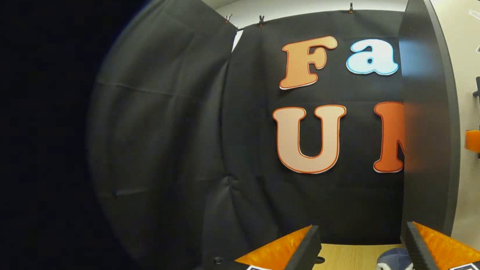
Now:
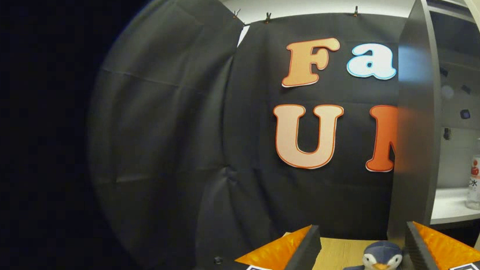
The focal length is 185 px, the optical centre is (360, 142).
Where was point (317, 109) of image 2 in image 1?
[318, 111]
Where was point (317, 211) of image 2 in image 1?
[325, 218]
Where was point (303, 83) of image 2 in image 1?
[302, 84]
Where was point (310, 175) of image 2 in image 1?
[316, 180]
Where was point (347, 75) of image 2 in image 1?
[347, 72]
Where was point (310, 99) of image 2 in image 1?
[310, 101]
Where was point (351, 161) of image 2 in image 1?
[358, 163]
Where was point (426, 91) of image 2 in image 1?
[433, 84]
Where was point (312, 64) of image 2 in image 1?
[310, 64]
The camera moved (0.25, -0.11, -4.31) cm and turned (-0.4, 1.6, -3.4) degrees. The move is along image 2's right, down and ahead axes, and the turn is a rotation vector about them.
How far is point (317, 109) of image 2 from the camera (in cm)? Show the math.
Match in image 1: (318, 111)
Lens distortion: too large to triangulate
Depth by eye ≈ 76.1 cm
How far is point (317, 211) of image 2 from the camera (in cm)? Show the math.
Match in image 1: (325, 218)
Lens distortion: too large to triangulate
Depth by eye ≈ 75.3 cm
